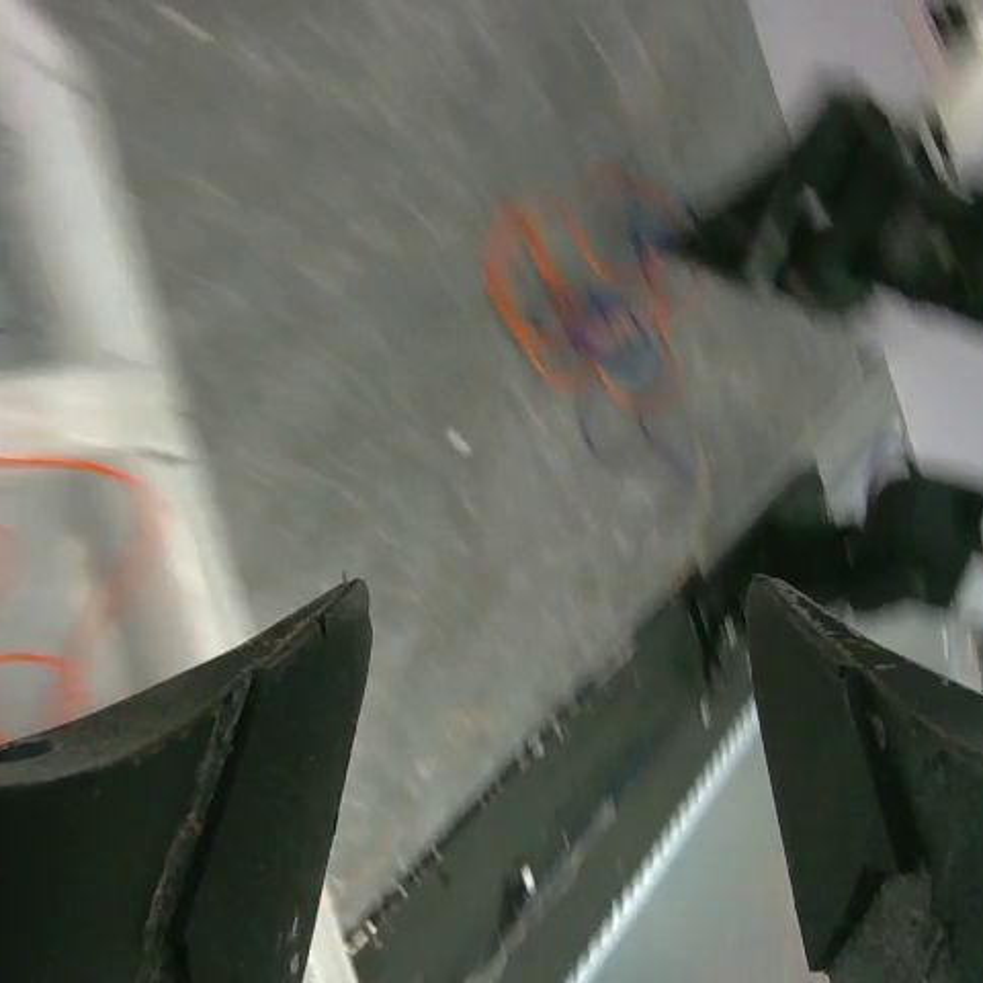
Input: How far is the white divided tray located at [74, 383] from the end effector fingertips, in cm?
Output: 14.4 cm.
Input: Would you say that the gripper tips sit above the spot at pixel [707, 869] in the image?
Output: Yes.
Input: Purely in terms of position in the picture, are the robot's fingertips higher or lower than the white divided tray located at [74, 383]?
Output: Lower.
